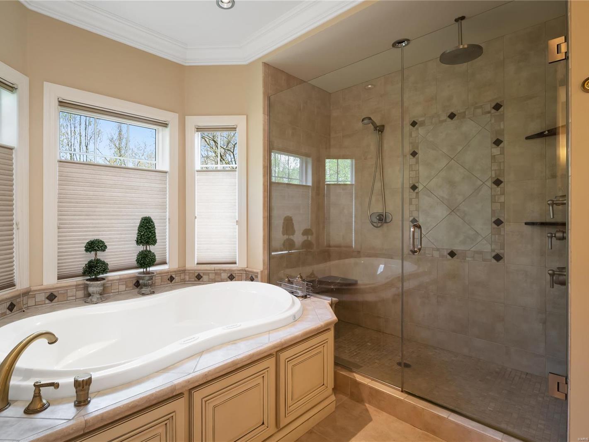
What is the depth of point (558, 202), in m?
1.676
